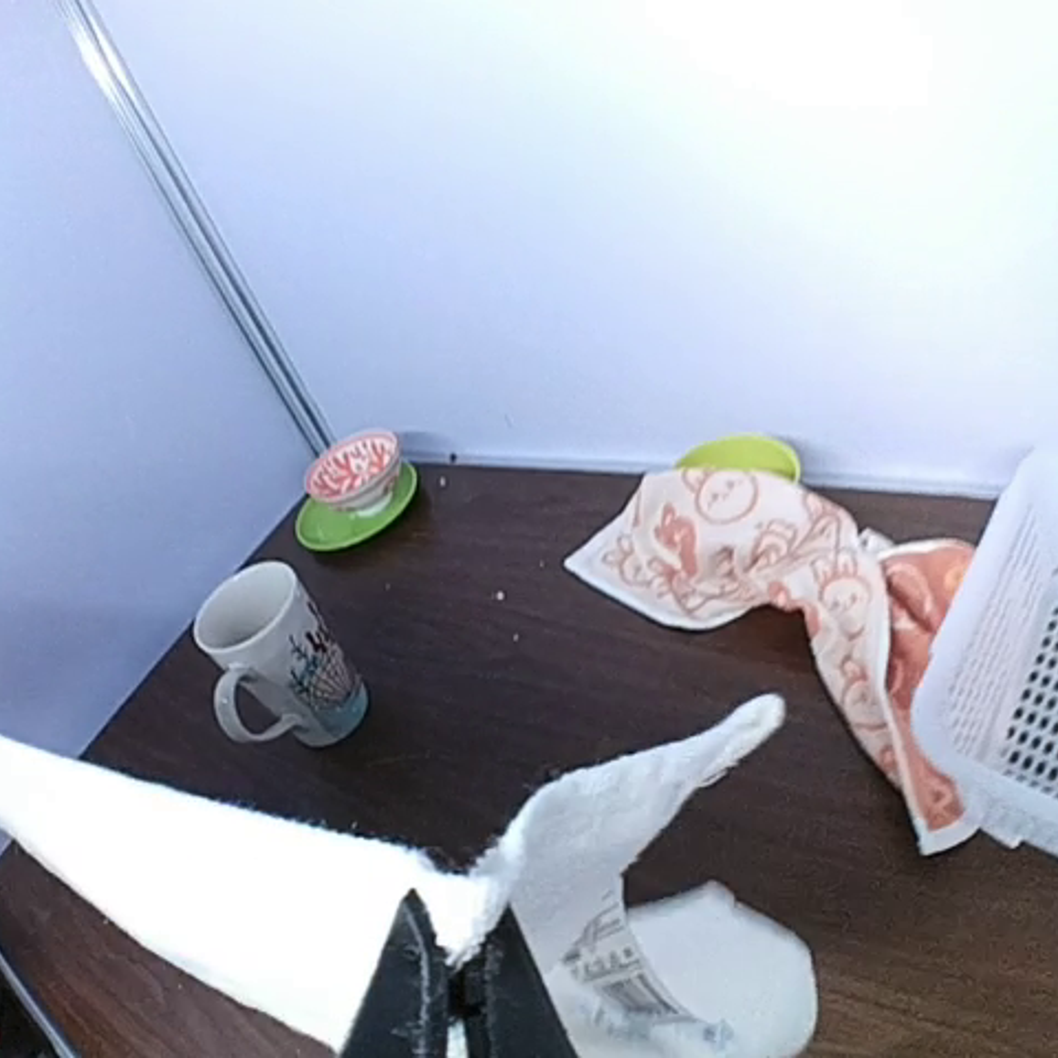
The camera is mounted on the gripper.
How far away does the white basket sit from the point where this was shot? 36.9 cm
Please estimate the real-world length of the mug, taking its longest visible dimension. 15.2 cm
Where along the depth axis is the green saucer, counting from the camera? 82.9 cm
